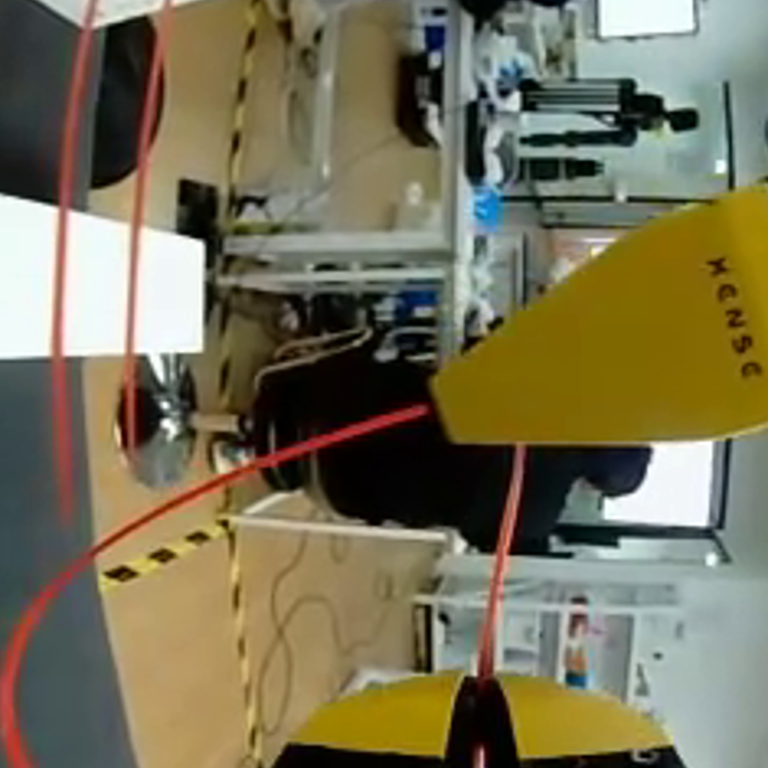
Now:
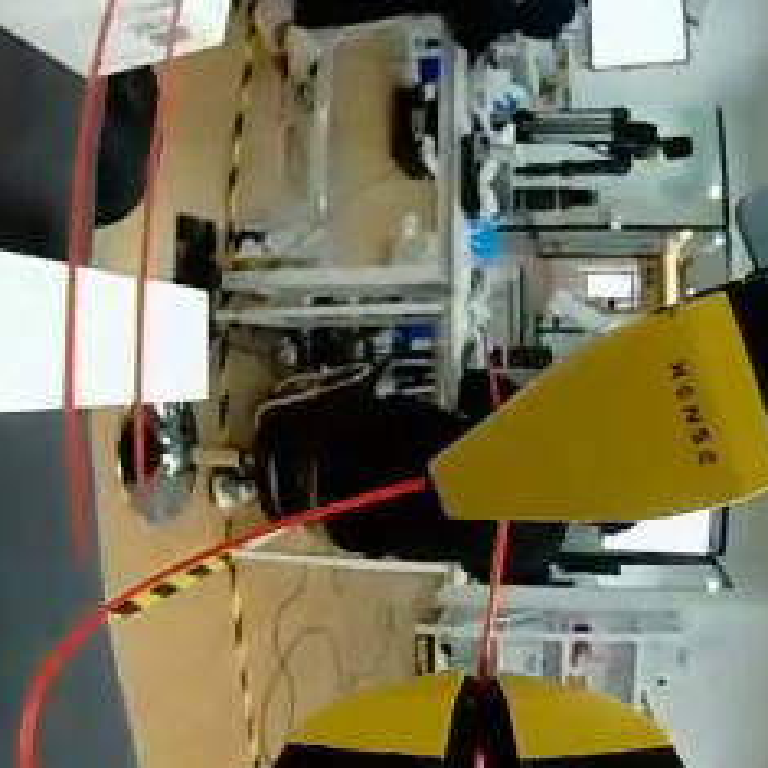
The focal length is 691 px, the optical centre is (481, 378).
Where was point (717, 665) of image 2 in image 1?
[714, 639]
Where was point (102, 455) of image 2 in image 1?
[96, 412]
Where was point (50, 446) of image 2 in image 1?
[39, 397]
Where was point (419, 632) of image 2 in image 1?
[417, 601]
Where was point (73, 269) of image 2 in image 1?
[64, 212]
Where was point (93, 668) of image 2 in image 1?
[85, 633]
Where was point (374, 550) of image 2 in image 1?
[373, 517]
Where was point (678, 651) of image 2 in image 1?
[675, 625]
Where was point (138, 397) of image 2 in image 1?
[131, 346]
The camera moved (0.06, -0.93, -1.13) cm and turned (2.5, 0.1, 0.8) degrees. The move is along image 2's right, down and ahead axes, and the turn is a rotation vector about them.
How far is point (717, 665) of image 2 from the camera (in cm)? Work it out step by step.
Match in image 1: (714, 639)
Lens distortion: too large to triangulate
Depth ~ 426.3 cm
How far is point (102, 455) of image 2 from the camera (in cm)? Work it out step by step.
Match in image 1: (96, 412)
Lens distortion: too large to triangulate
Depth ~ 143.2 cm
